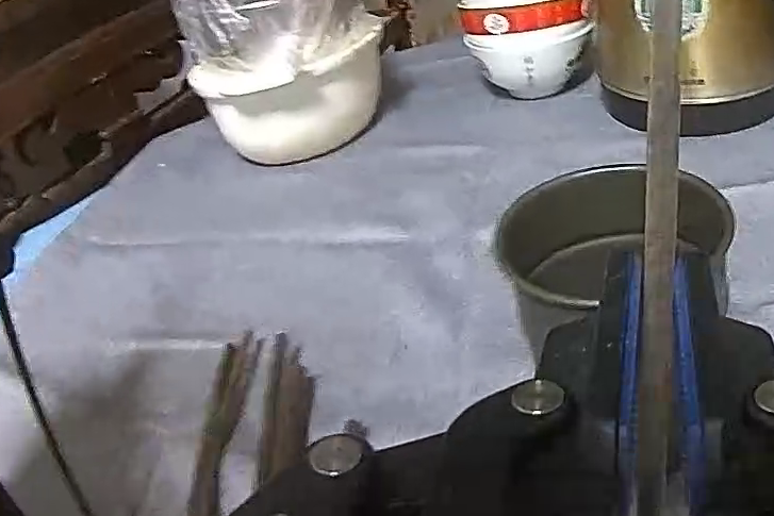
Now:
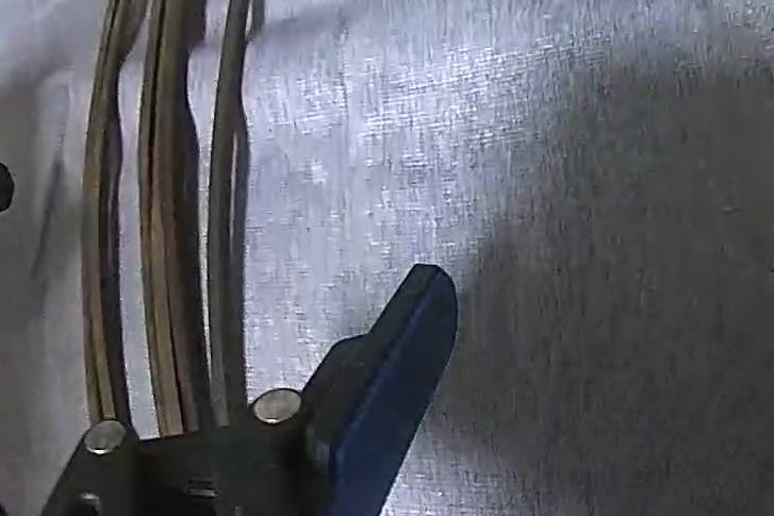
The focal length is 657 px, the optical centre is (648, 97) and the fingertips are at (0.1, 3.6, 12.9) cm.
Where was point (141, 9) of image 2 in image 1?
[240, 407]
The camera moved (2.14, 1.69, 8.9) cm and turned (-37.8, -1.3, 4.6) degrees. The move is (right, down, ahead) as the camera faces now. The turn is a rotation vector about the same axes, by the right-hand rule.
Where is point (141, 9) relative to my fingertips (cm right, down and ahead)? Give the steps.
Same point in image 1: (240, 407)
Lens distortion: too large to triangulate
Depth: about 21.3 cm
Right of the camera: about -21.3 cm
Down from the camera: about -3.7 cm
From the fingertips = (right, down, depth) - fingertips = (-21.3, -3.7, 21.3) - (0.1, 3.6, 12.9) = (-21.4, -7.3, 8.4) cm
Between the fingers? no
